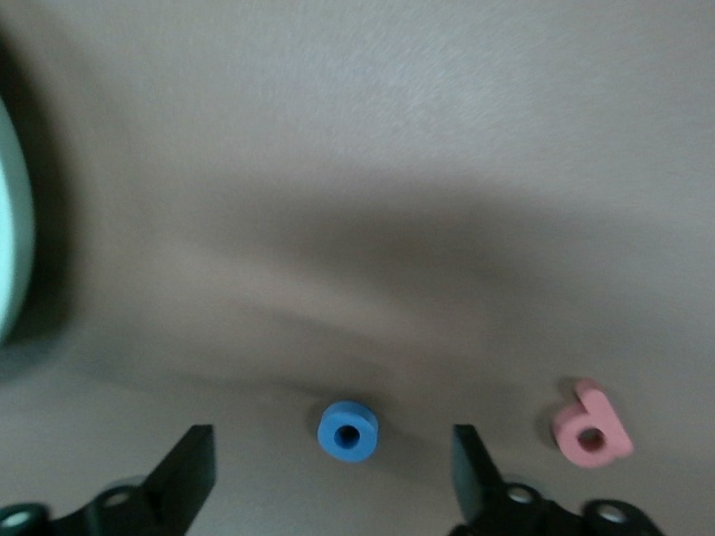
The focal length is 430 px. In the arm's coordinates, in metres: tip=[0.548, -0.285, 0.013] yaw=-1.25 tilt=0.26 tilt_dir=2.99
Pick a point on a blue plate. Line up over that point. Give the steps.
Blue plate: pixel (16, 195)
Going straight down, the gripper lands at: (340, 410)
Error right in the image ~ -0.104 m
Error up in the image ~ 0.093 m
Image right, in the arm's axes = (cos(yaw), sin(yaw)) = (cos(-1.25), sin(-1.25)) = (0.315, -0.949)
Image up, in the arm's axes = (-sin(yaw), cos(yaw)) = (0.949, 0.315)
Move = error right * image right + error up * image up = -0.104 * (0.315, -0.949) + 0.093 * (0.949, 0.315) = (0.055, 0.128) m
Target = tip + move = (0.548, -0.285) + (0.055, 0.128) = (0.603, -0.157) m
Distance to move = sqrt(0.055**2 + 0.128**2) = 0.139 m
Lined up already (within 0.02 m)? 0.139 >= 0.02, so no
